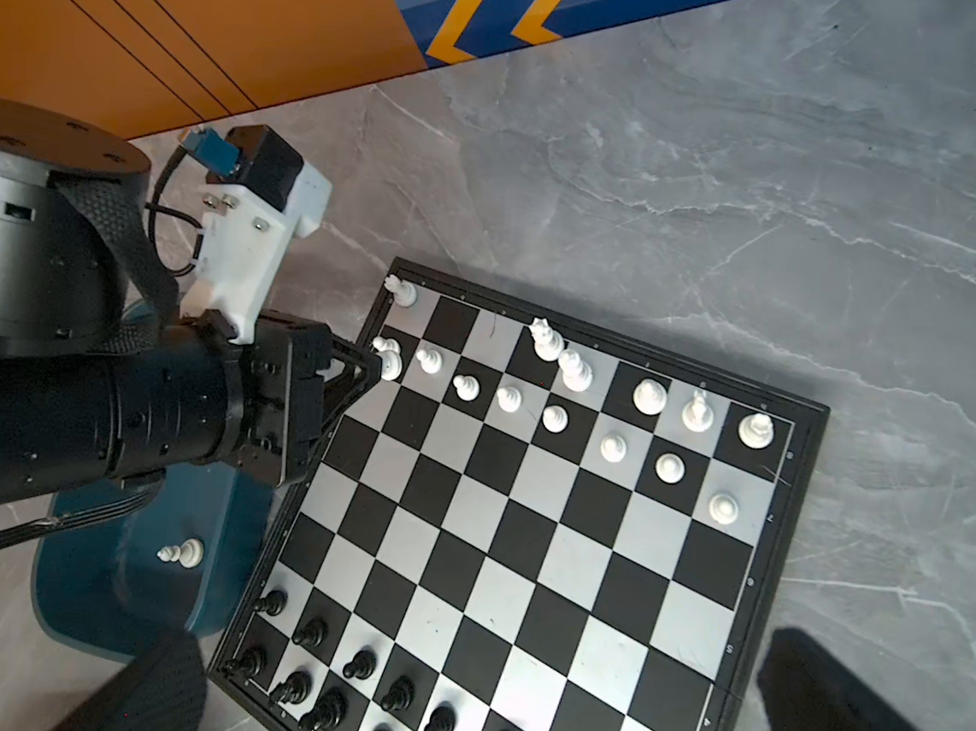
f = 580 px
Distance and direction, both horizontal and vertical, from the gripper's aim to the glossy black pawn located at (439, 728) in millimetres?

left by 21 millimetres / down by 261 millimetres

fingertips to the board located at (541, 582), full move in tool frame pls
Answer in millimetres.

right by 41 millimetres / down by 204 millimetres / forward by 189 millimetres

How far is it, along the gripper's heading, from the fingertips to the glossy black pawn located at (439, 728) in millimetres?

142 millimetres

